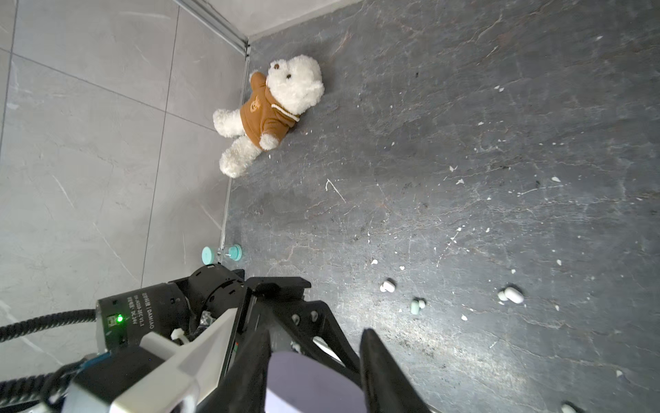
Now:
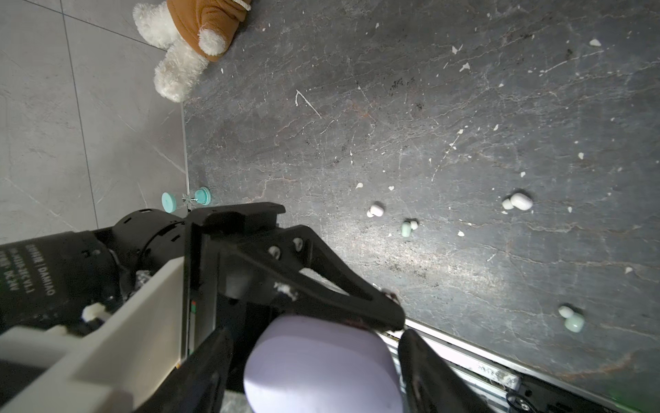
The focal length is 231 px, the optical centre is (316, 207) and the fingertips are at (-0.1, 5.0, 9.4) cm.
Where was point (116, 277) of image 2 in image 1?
[187, 320]
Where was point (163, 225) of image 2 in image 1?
[223, 280]
